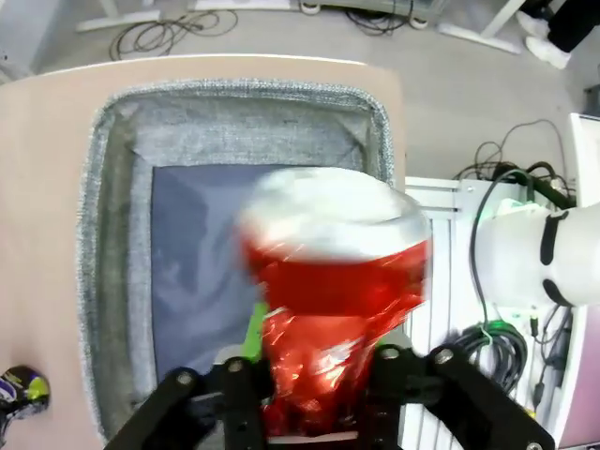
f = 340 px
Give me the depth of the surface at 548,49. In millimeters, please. About 1260 millimeters.
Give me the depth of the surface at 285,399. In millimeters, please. About 91 millimeters.
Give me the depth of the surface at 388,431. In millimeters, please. About 75 millimeters.
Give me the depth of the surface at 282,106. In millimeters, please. About 258 millimeters.
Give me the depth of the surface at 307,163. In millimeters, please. About 298 millimeters.
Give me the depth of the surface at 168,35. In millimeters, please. About 1214 millimeters.
